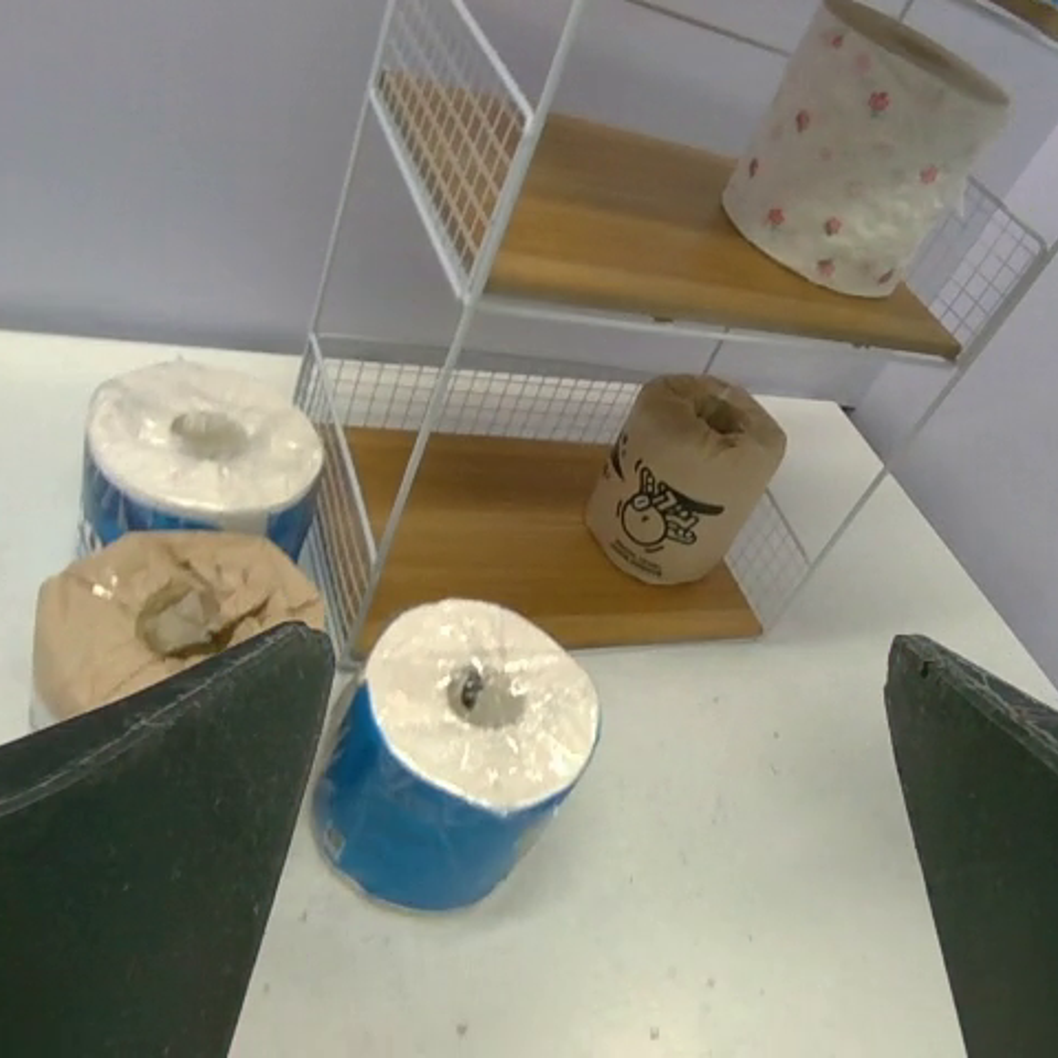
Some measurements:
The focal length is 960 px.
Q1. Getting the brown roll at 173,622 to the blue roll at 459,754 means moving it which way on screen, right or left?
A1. Right

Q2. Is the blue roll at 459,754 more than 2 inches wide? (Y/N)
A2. Y

